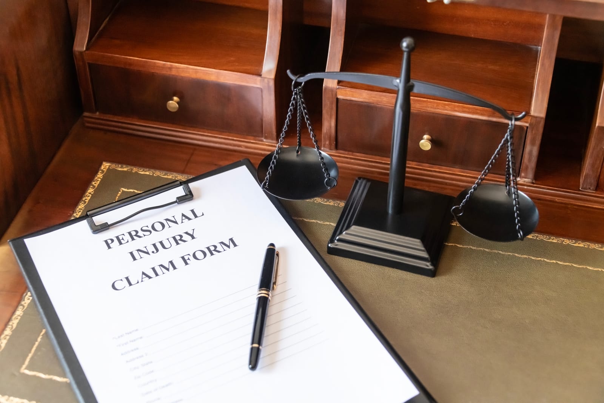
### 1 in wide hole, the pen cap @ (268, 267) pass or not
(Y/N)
Y.

